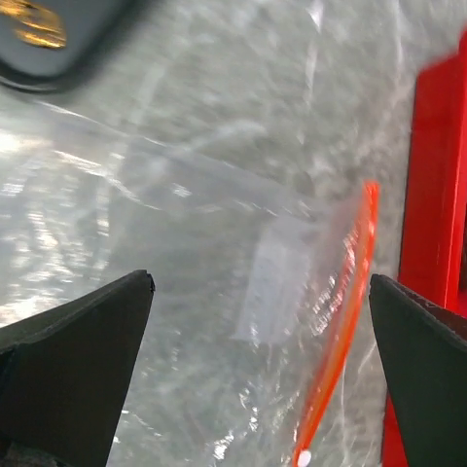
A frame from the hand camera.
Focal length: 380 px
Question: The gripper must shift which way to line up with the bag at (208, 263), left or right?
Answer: left

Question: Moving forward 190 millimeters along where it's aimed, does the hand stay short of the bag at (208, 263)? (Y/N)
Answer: N

